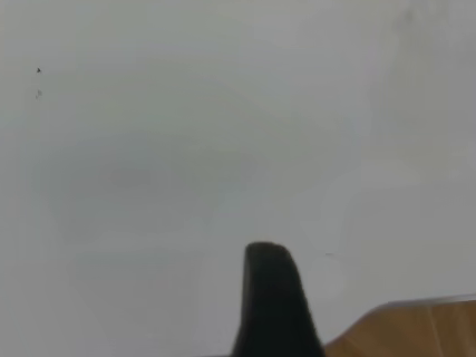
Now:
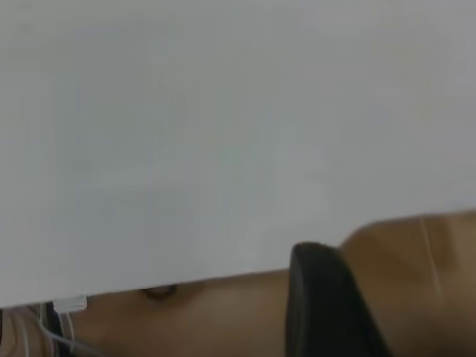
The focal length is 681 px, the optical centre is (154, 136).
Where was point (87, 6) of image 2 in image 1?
[101, 77]
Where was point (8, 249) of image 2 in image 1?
out of view
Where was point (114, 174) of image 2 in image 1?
[115, 242]
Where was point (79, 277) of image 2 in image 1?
[71, 349]
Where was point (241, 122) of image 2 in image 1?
[249, 195]
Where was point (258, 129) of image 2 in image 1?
[266, 204]
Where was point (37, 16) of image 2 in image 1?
[51, 84]
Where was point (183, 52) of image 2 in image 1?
[193, 125]
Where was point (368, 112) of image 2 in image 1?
[381, 192]
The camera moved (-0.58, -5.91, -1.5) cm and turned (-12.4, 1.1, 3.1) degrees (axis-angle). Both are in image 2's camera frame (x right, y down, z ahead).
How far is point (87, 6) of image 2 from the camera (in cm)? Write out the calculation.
In image 1: (101, 77)
Lens distortion: small
Without the rotation = (101, 77) rotated by (12.4, -1.1, -3.1) degrees = (78, -73)
Disparity in y = -73 - 6 = -79 px
Pixels from centre = -73 - 136 = -209 px
Depth = (focal length * move down - pixels from centre * move ahead) / disparity = (681 * (-5.91) - (-209) * (-1.5)) / (-79) = (-4024.71 - 313.5) / (-79) = -4338.21 / (-79) = 54.9 cm
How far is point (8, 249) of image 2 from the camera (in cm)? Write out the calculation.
In image 1: out of view, so can't triangulate
Depth by eye ≈ 51.2 cm
